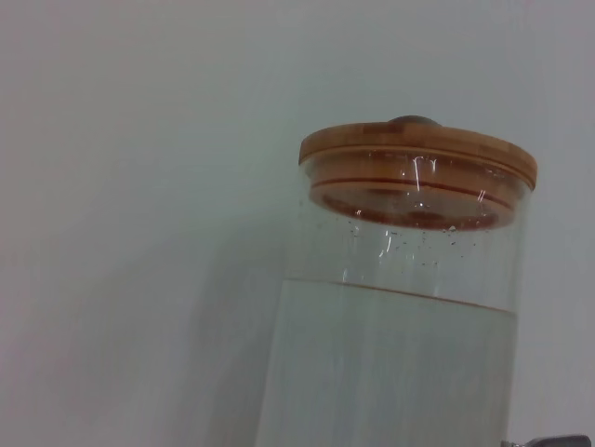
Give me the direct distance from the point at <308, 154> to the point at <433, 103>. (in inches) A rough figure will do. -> around 8 inches
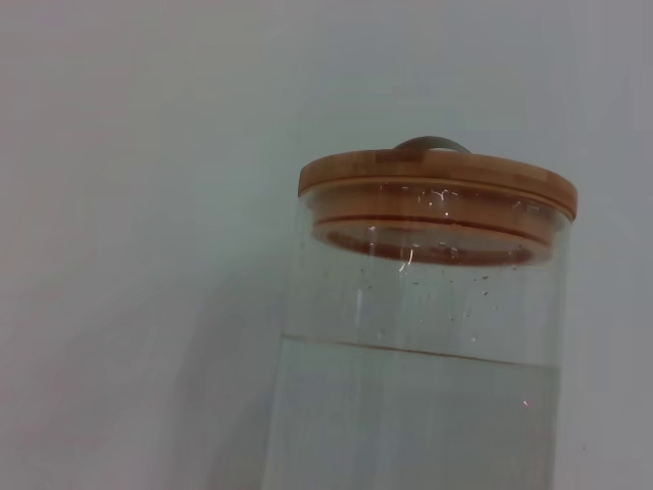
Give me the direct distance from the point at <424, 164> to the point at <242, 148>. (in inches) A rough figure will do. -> around 7 inches
